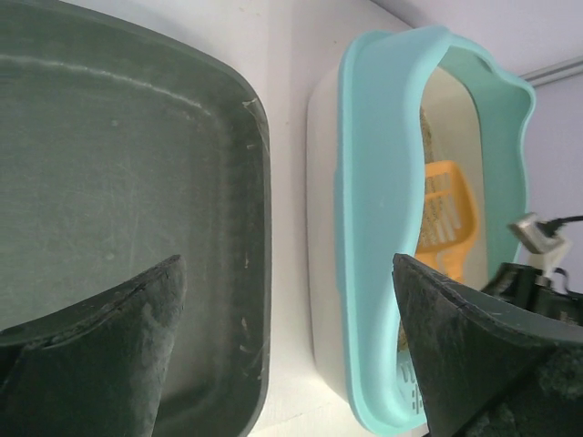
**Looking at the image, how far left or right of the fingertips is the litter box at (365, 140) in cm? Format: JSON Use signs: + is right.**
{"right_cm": 7.6}

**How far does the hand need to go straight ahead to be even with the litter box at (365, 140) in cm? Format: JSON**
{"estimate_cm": 20.9}

